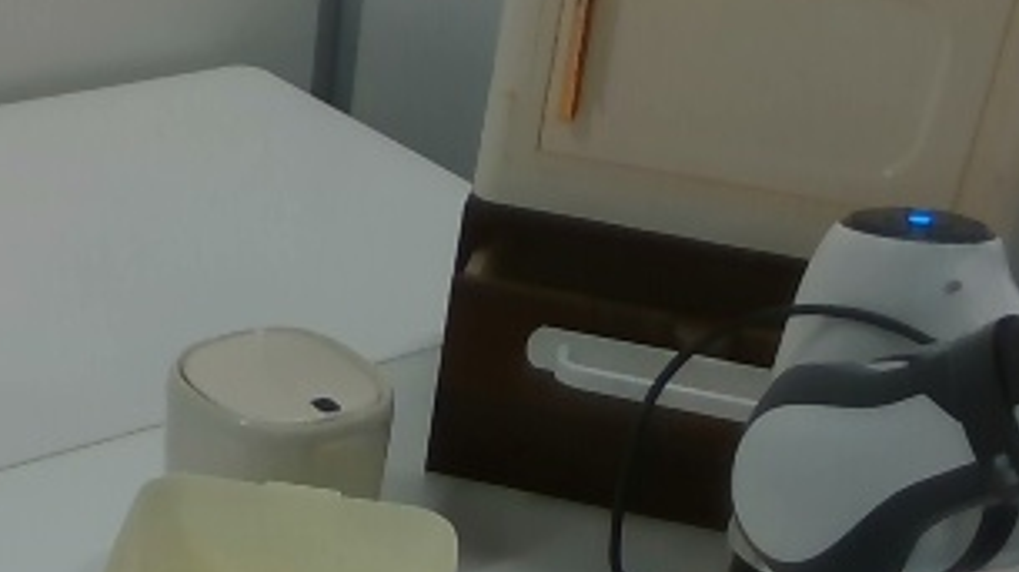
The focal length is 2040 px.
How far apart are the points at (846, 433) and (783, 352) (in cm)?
15.2
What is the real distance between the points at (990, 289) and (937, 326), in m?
0.03
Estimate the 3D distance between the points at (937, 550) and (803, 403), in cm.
8.1
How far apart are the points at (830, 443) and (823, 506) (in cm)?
2.6
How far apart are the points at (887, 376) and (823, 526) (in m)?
0.07
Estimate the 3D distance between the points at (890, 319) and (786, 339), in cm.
5.9
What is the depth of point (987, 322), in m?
0.88
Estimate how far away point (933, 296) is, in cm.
89.7
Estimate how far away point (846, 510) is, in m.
0.82
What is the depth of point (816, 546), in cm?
83.2
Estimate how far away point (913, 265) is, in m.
0.90
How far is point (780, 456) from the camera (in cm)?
83.7
